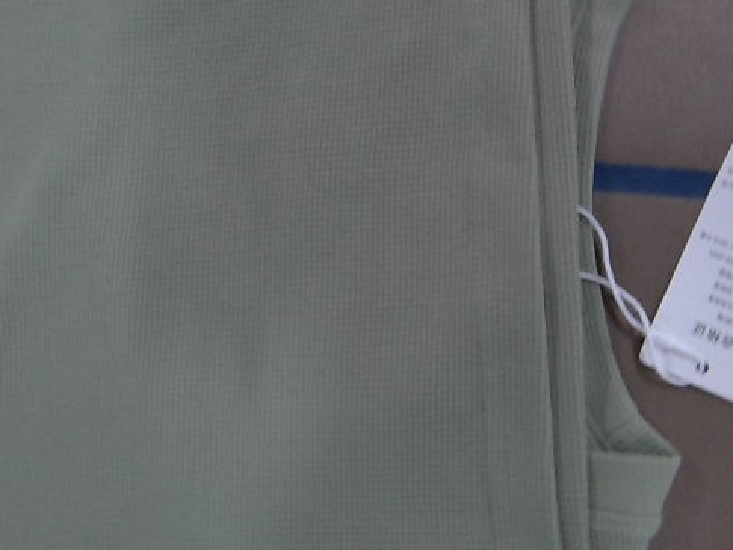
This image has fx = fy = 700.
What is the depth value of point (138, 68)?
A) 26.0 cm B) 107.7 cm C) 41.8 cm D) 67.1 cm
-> A) 26.0 cm
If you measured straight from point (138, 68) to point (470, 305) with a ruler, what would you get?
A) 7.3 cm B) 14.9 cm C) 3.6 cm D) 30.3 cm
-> B) 14.9 cm
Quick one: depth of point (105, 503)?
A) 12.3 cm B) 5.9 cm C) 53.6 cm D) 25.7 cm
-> D) 25.7 cm
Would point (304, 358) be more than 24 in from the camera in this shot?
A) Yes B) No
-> B) No
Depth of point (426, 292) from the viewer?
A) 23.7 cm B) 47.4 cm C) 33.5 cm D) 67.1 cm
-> A) 23.7 cm
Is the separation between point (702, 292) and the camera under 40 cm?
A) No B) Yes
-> B) Yes
